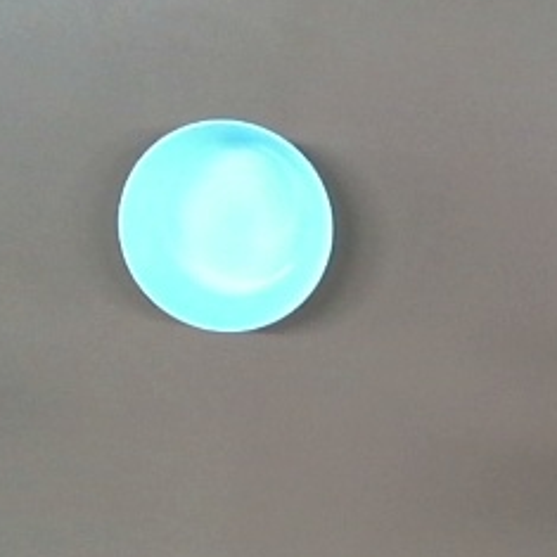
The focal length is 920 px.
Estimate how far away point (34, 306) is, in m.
0.565
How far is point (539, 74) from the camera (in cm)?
53.7
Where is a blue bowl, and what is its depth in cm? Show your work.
Location: (226, 228)
Edges: (117, 226), (333, 226)
Span in the image = 333 - 117 = 216 px
Actual span: about 12.4 cm
Depth = focal length * actual span / span in the image = 920 * 12.4 / 216 = 52.8 cm
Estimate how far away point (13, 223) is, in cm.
55.3
